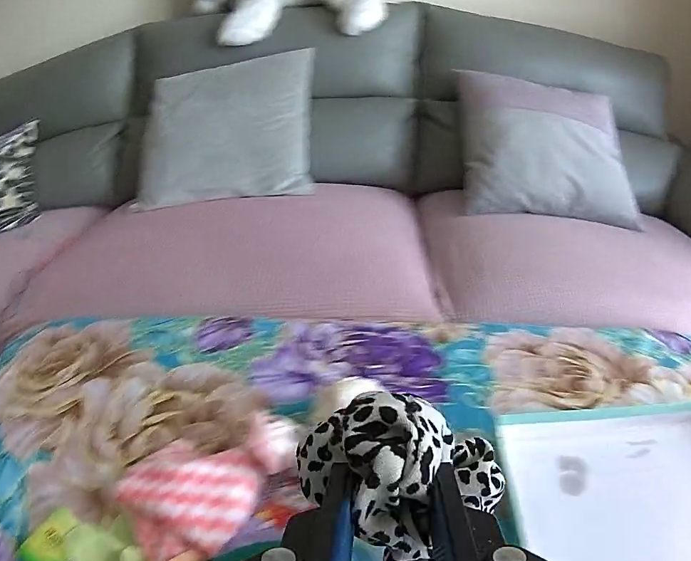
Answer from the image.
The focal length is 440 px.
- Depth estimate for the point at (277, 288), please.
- 60.1 cm.
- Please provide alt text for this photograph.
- A gripper holds a patterned piece of fabric above a covered surface, with a cushioned sofa in the background.
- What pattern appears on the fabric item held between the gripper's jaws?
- Black animal-print spots on white
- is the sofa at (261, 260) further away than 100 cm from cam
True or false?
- False.
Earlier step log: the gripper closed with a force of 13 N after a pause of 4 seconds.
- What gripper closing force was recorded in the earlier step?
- 13 N
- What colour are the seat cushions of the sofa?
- Dusty pink
